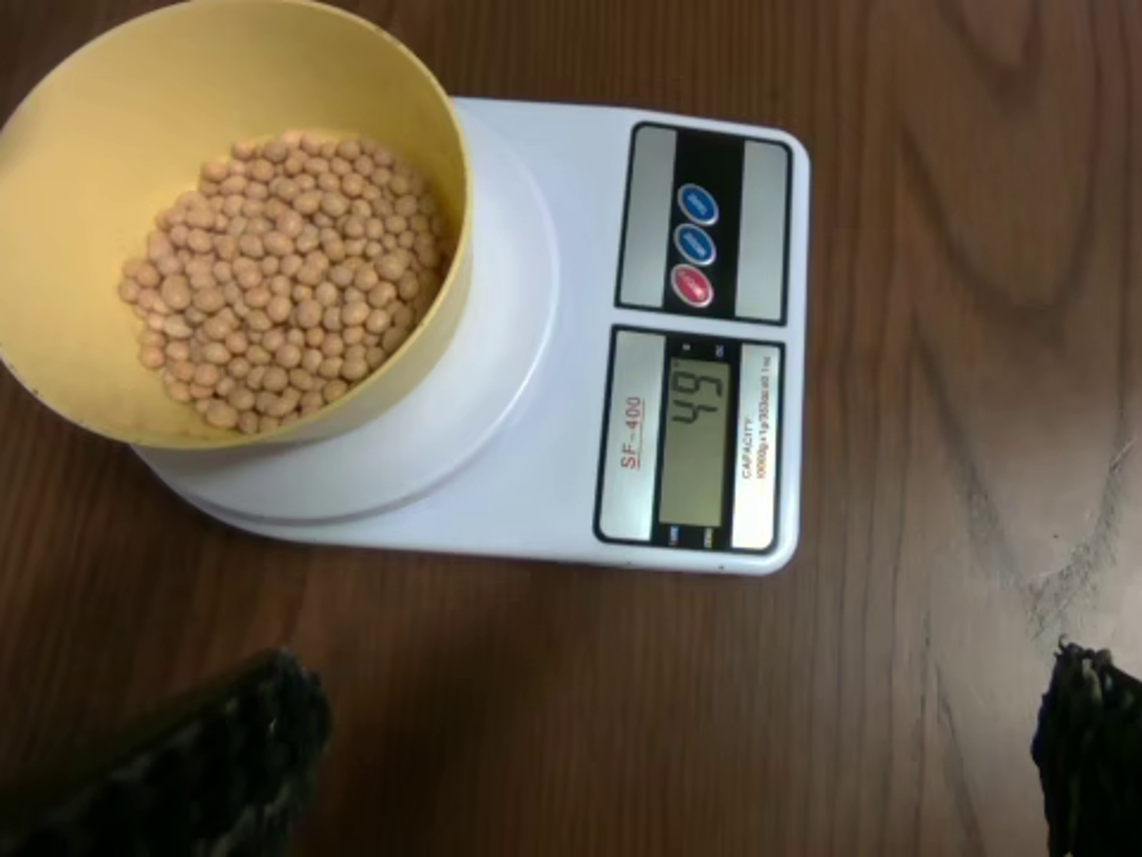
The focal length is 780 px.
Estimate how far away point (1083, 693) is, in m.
0.091
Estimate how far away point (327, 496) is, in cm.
21.7
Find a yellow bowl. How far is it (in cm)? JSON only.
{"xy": [215, 72], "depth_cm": 21.0}
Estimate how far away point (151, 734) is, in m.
0.070
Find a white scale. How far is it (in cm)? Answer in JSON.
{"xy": [591, 441], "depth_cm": 23.5}
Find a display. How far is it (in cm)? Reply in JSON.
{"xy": [695, 443], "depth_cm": 23.9}
